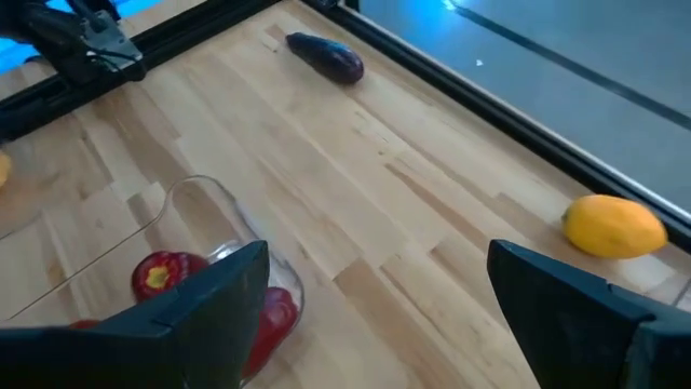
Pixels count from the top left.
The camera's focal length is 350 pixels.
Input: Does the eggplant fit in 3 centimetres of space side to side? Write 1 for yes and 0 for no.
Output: 0
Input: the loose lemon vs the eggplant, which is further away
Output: eggplant
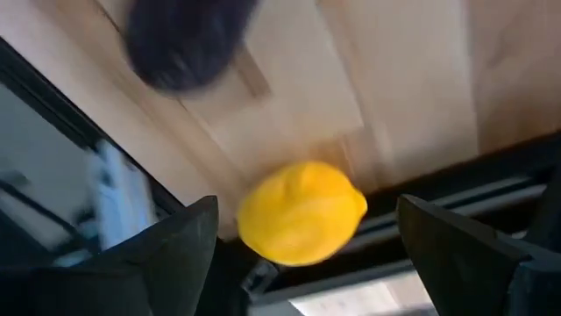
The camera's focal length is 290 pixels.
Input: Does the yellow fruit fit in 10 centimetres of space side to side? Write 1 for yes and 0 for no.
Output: 1
